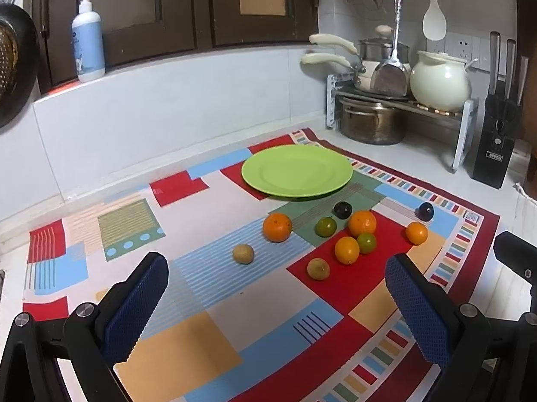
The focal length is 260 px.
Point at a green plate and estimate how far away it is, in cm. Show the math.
Pixel: (292, 170)
Edge pixels: (241, 171), (352, 171)
Size in pixels = 352 - 241 = 111 px
Real size ~ 21.6 cm
Distance from the camera = focal length * real size / size in pixels = 260 * 21.6 / 111 = 50.6 cm
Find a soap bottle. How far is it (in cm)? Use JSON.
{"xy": [87, 42], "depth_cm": 32.9}
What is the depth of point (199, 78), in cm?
49.6
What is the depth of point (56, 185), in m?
0.376
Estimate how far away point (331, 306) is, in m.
0.262
